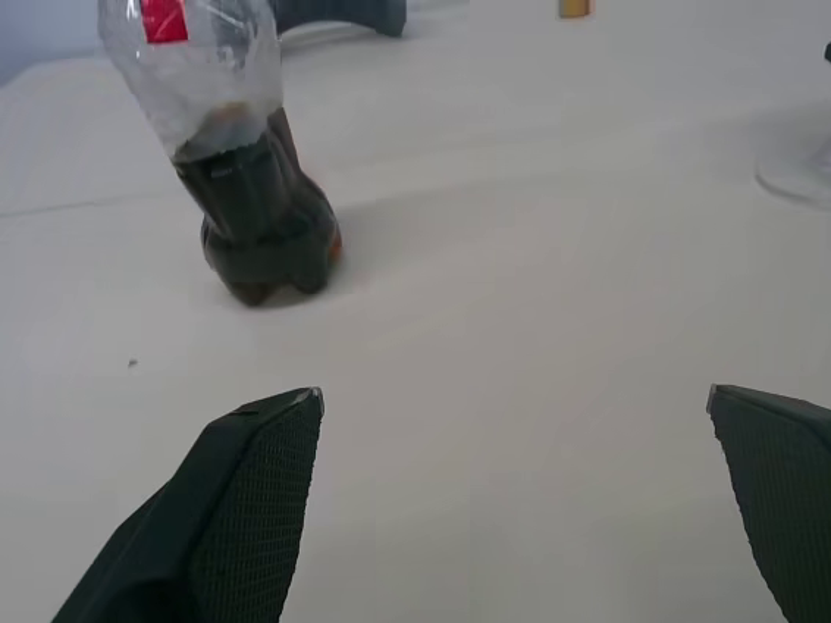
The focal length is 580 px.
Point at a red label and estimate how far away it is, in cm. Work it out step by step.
Position in the image: (168, 28)
Opposite edges: (143, 22), (184, 22)
Span in the image = 184 − 143 = 41 px
Actual span ≈ 1.2 cm
Depth = focal length × actual span ÷ span in the image = 580 × 1.2 ÷ 41 = 17.0 cm
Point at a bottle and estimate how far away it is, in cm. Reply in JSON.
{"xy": [197, 62], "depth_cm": 18.3}
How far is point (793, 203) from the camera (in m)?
0.27
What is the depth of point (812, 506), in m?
0.07
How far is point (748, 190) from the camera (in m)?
0.28
